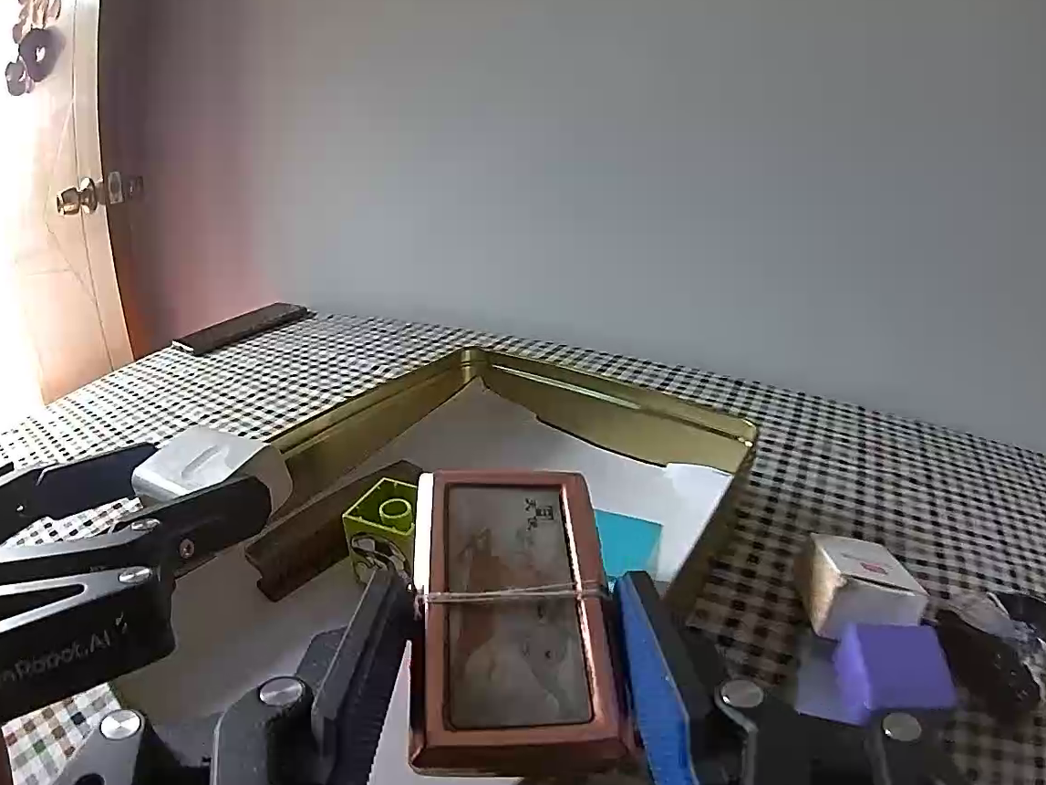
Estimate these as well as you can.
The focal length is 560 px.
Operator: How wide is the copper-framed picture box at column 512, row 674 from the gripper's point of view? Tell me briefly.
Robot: roughly 0.037 m
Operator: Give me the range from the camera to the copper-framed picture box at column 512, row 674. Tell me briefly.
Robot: Around 0.100 m.
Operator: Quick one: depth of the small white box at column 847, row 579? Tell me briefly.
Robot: The camera is 0.167 m from the small white box at column 847, row 579.
